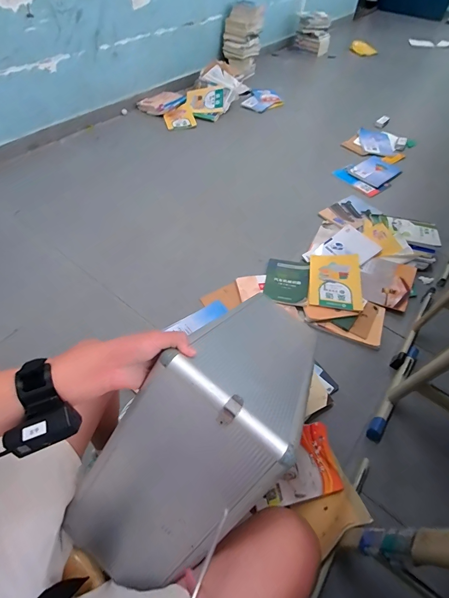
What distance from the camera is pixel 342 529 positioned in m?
0.723

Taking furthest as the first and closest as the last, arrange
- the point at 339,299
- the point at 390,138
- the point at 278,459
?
the point at 390,138 > the point at 339,299 > the point at 278,459

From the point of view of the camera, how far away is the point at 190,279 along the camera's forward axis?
5.770 feet

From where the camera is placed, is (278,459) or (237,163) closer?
(278,459)

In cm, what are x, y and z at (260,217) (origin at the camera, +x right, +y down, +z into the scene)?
(20.9, -47.3, 176.7)

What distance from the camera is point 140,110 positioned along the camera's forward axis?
203.5 cm

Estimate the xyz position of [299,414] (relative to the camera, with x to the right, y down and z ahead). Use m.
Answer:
(0.100, 0.154, 0.408)

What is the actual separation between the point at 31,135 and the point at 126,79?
0.699 meters

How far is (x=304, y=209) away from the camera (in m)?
1.685

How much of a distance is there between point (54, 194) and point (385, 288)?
1707 millimetres

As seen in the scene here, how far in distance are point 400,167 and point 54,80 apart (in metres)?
1.990

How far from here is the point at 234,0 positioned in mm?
2133

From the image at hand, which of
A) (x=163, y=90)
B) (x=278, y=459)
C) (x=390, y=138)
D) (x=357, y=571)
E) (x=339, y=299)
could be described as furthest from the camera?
(x=163, y=90)

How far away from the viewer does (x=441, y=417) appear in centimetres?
82.0

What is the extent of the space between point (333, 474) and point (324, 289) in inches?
24.98

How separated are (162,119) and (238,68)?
0.828 m

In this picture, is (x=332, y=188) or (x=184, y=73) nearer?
(x=332, y=188)

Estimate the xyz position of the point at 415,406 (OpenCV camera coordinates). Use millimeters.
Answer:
(562, 315, 898)

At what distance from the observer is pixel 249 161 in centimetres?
188.2

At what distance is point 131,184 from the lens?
171.8 centimetres

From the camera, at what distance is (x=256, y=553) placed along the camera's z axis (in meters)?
0.379

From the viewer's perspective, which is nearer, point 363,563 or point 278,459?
point 278,459

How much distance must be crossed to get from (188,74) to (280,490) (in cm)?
256.4
